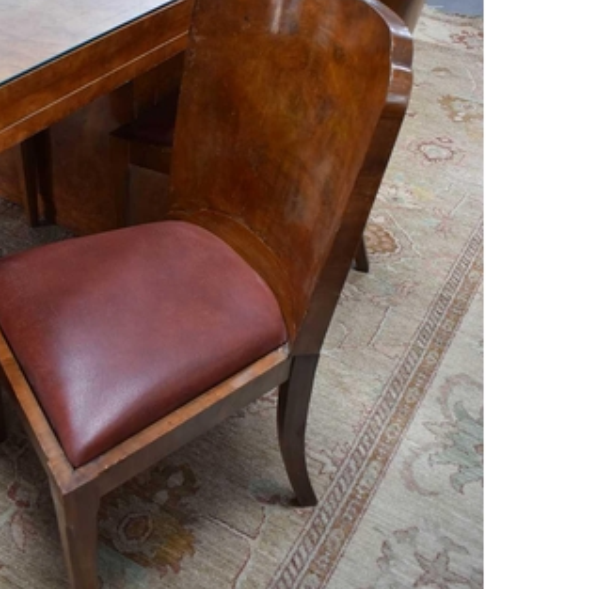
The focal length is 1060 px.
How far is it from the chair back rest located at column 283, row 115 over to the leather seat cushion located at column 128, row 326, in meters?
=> ~0.35 m
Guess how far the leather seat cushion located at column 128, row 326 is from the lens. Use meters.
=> ~1.40 m
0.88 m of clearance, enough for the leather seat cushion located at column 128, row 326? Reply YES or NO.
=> YES
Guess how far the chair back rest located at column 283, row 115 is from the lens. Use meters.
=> ~1.42 m
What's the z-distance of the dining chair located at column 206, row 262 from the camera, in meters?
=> ~1.51 m
